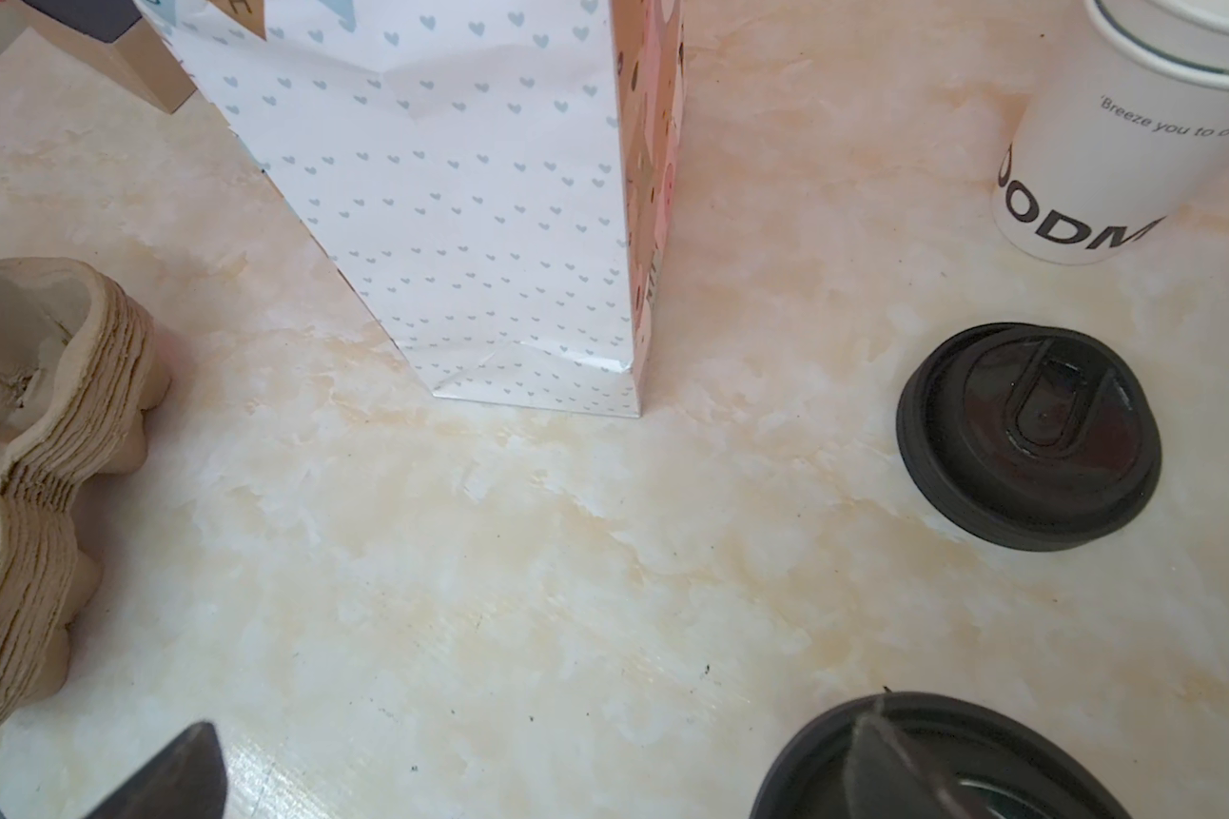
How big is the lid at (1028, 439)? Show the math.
True span ≈ 8.5 cm
Edge pixels: (1028, 324), (1028, 550)
Span in pixels = 550 − 324 = 226 px
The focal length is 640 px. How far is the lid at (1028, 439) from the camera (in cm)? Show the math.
Depth = focal length × true span / span in pixels = 640 × 8.5 / 226 = 24.1 cm
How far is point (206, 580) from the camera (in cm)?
32.7
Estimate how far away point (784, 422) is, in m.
0.299
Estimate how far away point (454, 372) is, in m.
0.309
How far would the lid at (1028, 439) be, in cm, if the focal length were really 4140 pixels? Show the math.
Depth = focal length × true span / span in pixels = 4140 × 8.5 / 226 = 155.7 cm
